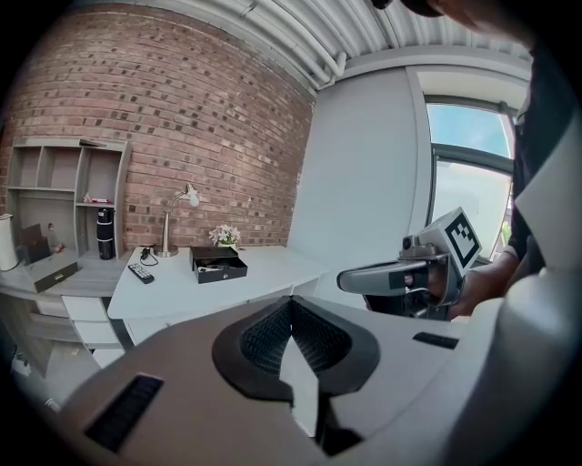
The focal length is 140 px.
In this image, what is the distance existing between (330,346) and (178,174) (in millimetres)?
1031

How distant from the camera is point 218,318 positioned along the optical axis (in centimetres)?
6.9

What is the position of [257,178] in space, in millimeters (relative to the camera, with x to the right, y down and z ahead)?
(-259, -437, 1090)

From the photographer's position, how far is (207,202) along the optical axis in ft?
2.820

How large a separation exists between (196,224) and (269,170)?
0.738 metres

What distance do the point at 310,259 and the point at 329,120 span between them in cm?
144.7

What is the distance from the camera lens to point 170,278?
461 mm

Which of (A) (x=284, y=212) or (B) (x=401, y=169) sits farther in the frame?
(A) (x=284, y=212)

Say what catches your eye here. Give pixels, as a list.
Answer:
- tall window (468, 192)

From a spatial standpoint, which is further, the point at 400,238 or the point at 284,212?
the point at 284,212

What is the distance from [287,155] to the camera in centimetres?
123.9

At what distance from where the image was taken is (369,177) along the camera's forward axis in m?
0.942

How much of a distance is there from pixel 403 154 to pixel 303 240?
1137 millimetres

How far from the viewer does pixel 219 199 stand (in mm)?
916

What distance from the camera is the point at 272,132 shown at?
1.060 metres

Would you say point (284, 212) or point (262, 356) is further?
point (284, 212)

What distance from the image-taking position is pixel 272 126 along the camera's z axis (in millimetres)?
1041

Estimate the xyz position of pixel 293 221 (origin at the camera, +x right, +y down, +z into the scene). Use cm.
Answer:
(4.6, -10.4, 147.5)
